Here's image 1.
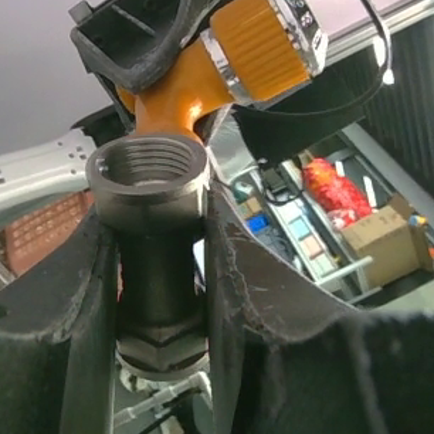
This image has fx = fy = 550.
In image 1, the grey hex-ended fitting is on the left.
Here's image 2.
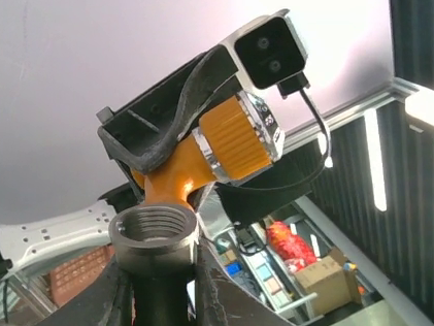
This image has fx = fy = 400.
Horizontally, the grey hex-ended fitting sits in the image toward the left.
